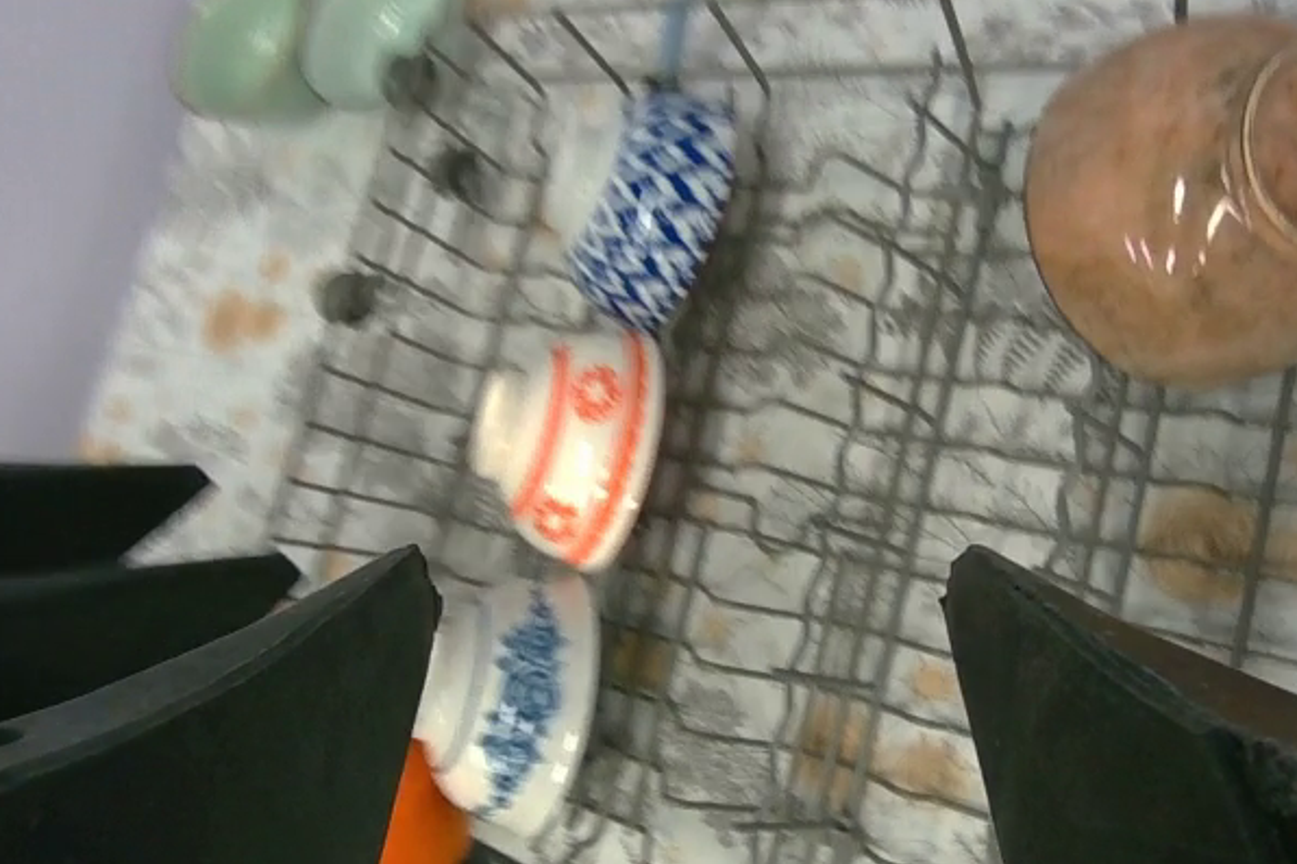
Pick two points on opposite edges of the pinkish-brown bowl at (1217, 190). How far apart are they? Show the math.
True size ≈ 11.7 cm
Edges: (1157, 28), (1290, 361)
Size in pixels = √((1290 - 1157)² + (361 - 28)²) = 359 px
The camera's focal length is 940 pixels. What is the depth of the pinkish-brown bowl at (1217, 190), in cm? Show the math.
Depth = focal length × true size / size in pixels = 940 × 11.7 / 359 = 30.6 cm
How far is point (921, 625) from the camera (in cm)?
40.2
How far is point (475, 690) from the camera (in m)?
0.378
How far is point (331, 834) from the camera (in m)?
0.108
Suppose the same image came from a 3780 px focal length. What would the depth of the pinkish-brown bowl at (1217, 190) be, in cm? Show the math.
Depth = focal length × true size / size in pixels = 3780 × 11.7 / 359 = 123.2 cm
